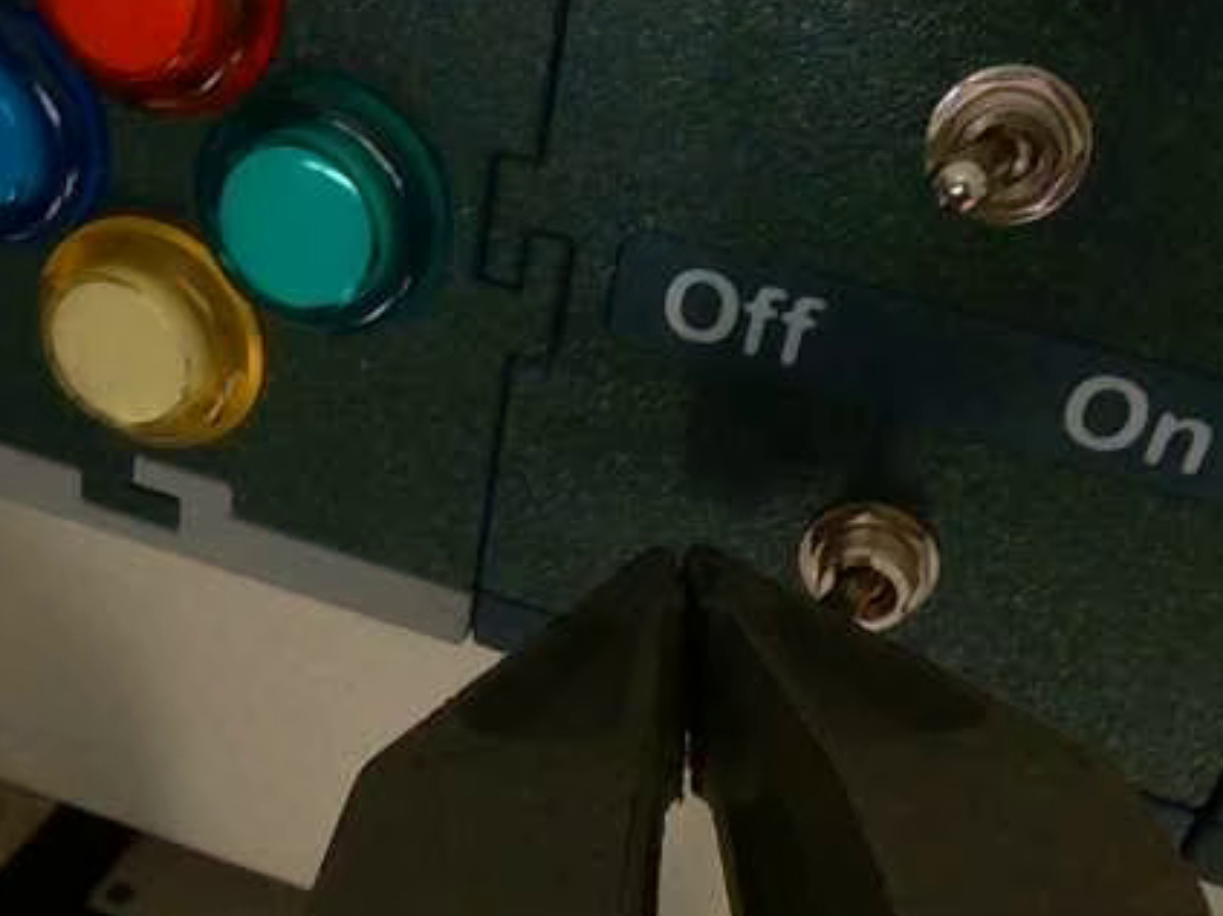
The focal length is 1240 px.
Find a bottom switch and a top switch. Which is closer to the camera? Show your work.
Bottom switch: at (865, 564), depth: about 14.9 cm
Top switch: at (998, 154), depth: about 12.7 cm
Depths: 12.7 < 14.9
Closer to the camera: top switch
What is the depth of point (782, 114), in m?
0.136
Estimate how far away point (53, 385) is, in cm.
17.8
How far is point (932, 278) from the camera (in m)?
0.139
